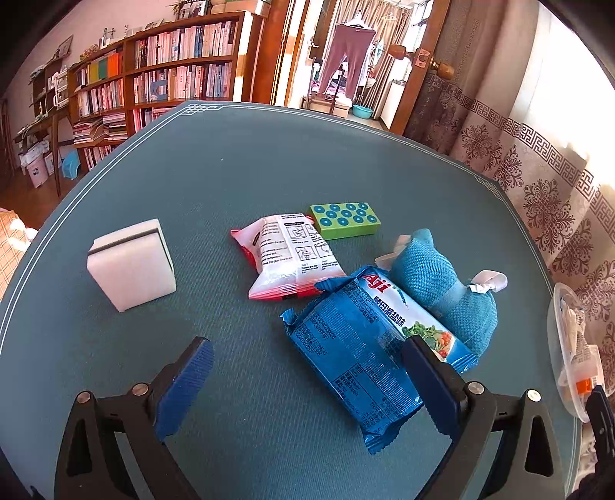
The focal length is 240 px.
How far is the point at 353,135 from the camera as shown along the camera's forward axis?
0.355 meters

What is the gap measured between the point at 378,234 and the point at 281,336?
13.3 centimetres

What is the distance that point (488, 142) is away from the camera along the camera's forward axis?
21.52 inches

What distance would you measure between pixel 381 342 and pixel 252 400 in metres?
0.078

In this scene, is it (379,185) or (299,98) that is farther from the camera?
(299,98)

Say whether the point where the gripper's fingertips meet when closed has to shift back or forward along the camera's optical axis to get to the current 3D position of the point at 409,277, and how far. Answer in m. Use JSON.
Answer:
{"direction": "forward", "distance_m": 0.032}

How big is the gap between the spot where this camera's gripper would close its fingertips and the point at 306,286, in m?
0.032

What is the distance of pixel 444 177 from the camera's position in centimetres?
34.2

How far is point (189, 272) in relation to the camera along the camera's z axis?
156 mm

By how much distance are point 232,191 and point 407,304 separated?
0.186 meters

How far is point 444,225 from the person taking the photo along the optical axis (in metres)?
0.252

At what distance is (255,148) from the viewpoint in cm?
27.2

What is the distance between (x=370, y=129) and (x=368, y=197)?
0.250 m

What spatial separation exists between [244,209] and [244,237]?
4.9cm

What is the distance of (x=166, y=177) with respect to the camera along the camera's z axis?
213 mm

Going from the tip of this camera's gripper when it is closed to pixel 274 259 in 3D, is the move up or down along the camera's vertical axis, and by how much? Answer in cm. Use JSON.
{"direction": "up", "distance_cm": 4.1}

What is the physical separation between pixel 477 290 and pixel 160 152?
0.382m

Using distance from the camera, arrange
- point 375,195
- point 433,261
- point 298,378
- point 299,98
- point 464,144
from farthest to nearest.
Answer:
point 299,98 → point 464,144 → point 375,195 → point 433,261 → point 298,378

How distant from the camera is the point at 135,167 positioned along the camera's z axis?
0.719 feet

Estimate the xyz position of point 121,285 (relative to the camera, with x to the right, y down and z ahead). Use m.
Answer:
(-0.117, 0.009, 0.113)

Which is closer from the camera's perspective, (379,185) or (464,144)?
(379,185)

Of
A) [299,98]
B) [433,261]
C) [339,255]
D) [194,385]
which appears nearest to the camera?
[194,385]

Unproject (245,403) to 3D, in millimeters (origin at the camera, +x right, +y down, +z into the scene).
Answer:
(-36, 75, 115)

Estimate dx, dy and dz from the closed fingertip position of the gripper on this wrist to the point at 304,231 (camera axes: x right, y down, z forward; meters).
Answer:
(-0.003, -0.062, 0.033)

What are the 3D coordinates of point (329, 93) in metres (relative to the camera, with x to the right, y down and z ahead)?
(0.263, -2.230, 2.372)

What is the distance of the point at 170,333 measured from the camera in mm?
128

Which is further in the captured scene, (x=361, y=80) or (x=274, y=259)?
(x=361, y=80)
